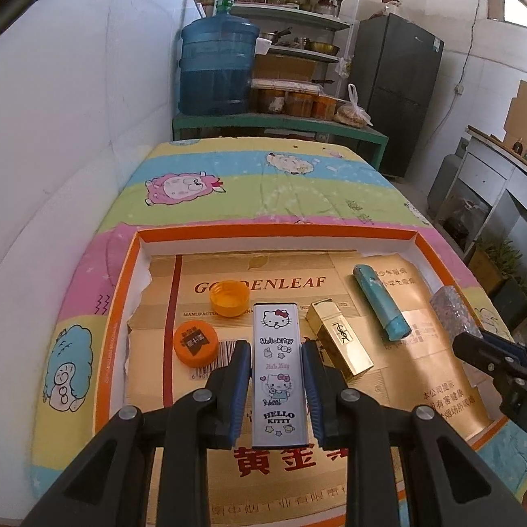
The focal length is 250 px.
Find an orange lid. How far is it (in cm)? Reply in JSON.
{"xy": [195, 343], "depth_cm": 14.8}
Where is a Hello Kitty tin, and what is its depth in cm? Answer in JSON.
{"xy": [277, 365], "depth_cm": 11.7}
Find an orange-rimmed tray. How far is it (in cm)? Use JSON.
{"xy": [118, 292], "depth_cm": 15.1}
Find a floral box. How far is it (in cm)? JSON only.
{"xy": [453, 310], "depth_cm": 14.9}
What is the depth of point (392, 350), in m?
0.180
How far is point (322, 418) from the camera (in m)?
0.069
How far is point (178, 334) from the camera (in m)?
0.149
